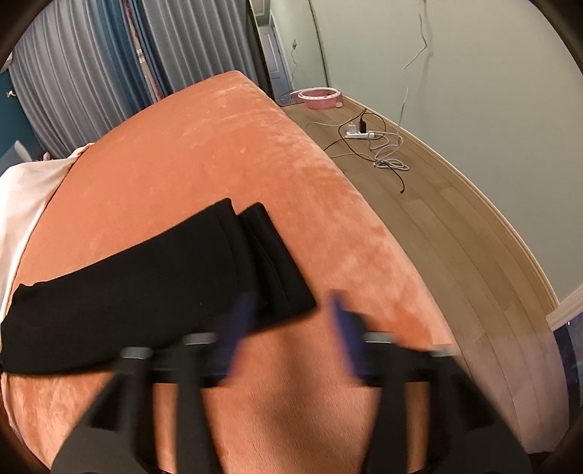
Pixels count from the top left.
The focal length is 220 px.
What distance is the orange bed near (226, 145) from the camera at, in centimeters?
34.8 cm.

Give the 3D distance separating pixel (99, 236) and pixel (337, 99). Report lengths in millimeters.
1749 mm.

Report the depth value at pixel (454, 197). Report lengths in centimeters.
80.1 cm.

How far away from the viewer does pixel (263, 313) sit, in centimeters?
15.8 cm.

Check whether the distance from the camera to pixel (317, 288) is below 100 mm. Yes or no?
No.

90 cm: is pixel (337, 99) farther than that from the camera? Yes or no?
Yes.

